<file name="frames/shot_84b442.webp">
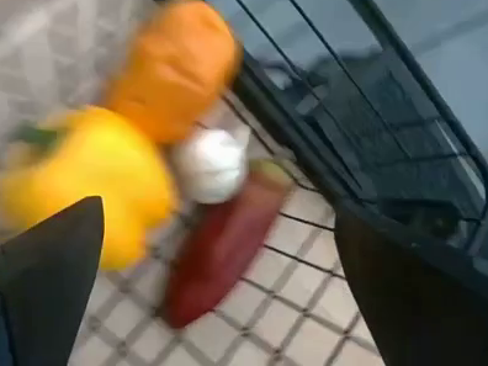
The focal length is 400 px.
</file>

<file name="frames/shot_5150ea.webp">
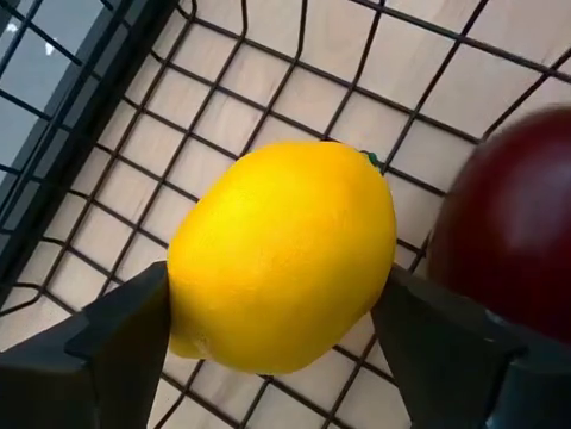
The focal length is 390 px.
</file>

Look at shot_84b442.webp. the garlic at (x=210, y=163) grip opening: 4.3 cm.
